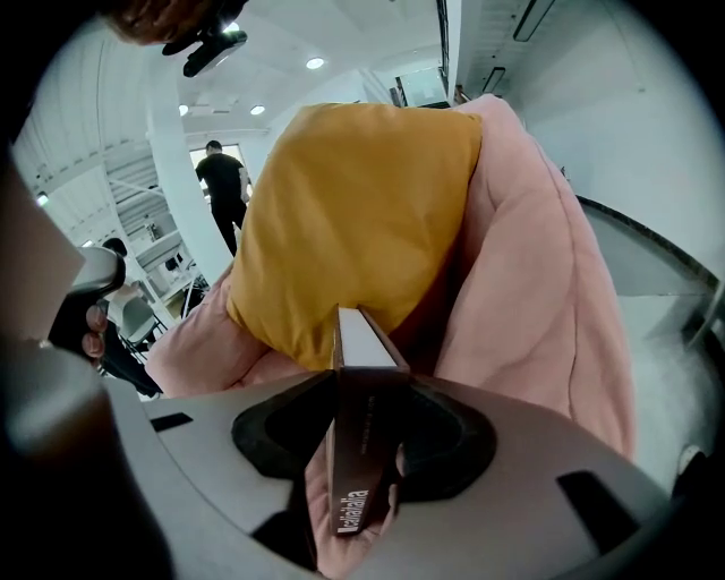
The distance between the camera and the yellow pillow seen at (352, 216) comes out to 20cm.
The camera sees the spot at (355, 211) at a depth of 19cm.
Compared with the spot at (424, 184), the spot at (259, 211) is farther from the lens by 5cm.
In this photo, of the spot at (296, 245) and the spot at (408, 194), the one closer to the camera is the spot at (408, 194).
